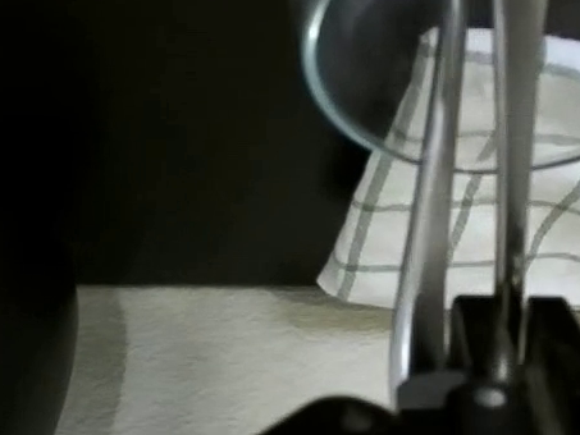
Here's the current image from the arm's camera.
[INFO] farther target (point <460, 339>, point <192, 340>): point <192, 340>
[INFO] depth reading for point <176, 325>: 44 centimetres
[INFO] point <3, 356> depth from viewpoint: 33 centimetres
